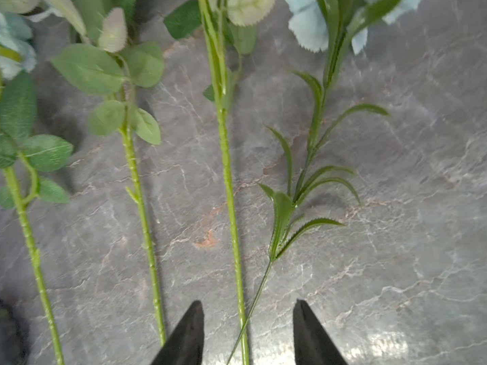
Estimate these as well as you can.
* **the leaf near <85, 65> position wrt fingertips:** Left 110 mm; up 88 mm; forward 109 mm
* **remaining fingertip advance to the green plant near <108, 66>:** 119 mm
* **the green plant near <108, 66> left or right of hand:** Left
